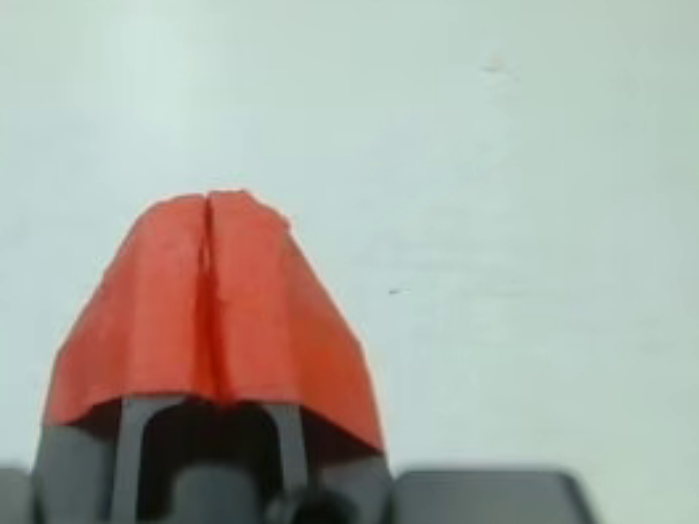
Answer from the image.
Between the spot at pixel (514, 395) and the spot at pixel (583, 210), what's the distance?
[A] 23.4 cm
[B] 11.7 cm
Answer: [B] 11.7 cm
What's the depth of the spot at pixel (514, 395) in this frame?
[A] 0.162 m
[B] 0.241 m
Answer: [B] 0.241 m
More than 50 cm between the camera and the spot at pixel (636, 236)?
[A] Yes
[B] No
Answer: [B] No
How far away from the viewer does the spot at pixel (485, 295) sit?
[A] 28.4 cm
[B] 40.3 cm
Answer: [A] 28.4 cm
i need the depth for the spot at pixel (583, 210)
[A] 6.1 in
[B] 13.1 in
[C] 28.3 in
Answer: [B] 13.1 in
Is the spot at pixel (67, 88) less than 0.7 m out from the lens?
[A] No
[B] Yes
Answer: [B] Yes
